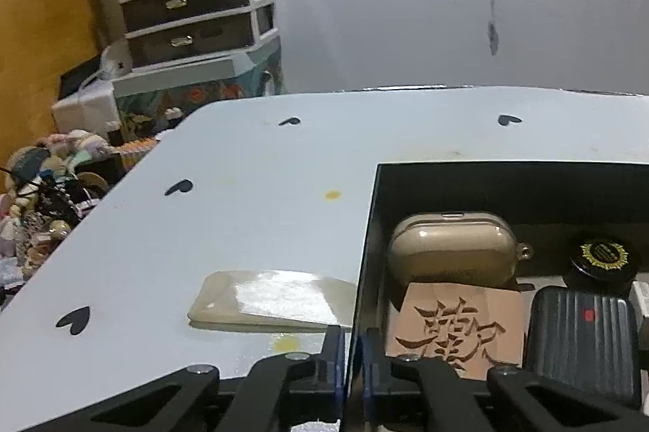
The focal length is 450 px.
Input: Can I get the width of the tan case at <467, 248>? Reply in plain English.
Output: The tan case at <467, 248> has a width of 40 millimeters.
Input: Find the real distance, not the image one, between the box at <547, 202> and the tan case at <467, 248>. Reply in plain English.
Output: The vector from the box at <547, 202> to the tan case at <467, 248> has a length of 67 millimeters.
